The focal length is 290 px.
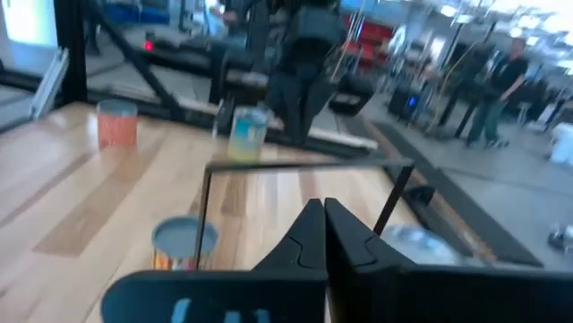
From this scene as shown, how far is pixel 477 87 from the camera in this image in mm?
4369

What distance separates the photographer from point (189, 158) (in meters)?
0.542

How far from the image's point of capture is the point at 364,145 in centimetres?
80.2

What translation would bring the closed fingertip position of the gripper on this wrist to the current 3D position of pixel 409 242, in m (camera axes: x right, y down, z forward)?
(0.084, 0.043, 0.118)

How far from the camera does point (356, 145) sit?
0.790 m

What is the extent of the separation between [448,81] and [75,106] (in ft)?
16.296

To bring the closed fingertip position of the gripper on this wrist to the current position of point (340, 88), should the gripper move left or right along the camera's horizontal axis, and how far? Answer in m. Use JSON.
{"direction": "right", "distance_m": 0.054}

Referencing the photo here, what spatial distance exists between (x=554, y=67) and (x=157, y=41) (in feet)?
17.682

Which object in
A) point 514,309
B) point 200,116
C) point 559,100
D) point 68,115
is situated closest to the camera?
point 514,309

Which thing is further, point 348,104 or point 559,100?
point 559,100

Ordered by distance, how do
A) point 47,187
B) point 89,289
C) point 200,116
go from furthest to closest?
1. point 200,116
2. point 47,187
3. point 89,289

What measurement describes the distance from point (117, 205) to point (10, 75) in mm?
487

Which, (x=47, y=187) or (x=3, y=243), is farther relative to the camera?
(x=47, y=187)

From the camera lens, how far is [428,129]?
15.880 ft

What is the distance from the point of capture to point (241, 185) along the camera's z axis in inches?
19.91

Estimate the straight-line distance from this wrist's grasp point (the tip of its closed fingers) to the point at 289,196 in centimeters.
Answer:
40.7

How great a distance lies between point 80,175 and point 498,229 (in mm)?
3022

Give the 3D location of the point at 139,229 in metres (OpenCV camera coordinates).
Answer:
(-0.188, 0.081, 0.360)

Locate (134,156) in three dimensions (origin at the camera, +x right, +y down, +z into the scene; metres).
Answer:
(-0.269, -0.014, 0.502)

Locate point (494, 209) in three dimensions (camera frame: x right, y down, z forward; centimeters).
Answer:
(204.3, 44.7, 286.1)

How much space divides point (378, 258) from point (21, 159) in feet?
1.794

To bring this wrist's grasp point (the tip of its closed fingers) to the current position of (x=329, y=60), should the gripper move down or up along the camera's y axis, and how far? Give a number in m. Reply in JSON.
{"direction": "up", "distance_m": 0.143}

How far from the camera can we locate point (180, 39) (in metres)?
1.106

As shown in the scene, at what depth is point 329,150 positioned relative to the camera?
0.718 meters

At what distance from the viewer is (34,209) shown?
34.5 centimetres

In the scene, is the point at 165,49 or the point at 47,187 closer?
the point at 47,187

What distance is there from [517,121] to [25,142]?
5818 millimetres
